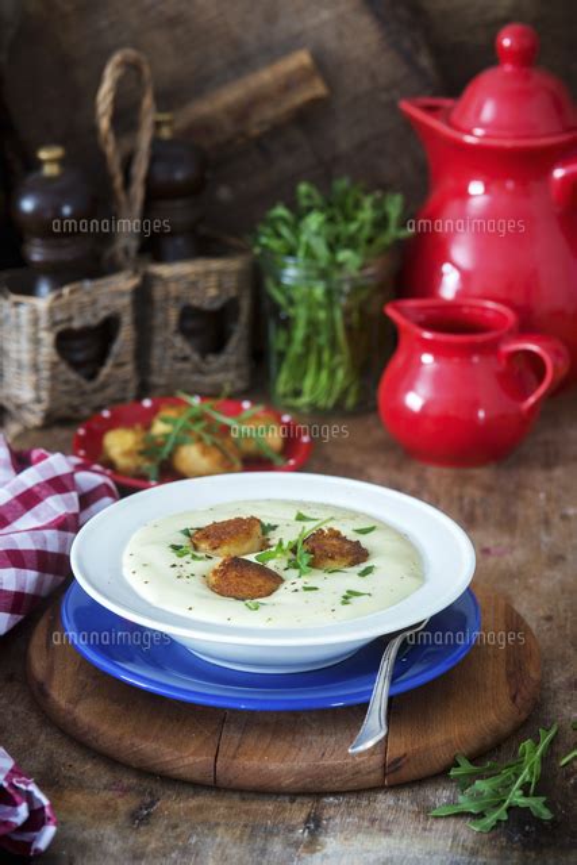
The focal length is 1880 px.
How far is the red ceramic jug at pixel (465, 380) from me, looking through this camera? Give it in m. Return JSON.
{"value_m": 1.34}
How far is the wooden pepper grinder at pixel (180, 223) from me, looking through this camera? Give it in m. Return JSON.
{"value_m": 1.45}
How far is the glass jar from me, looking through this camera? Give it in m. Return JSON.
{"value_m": 1.43}
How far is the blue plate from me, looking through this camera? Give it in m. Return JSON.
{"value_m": 1.03}
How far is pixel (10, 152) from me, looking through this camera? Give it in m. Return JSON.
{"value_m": 1.59}
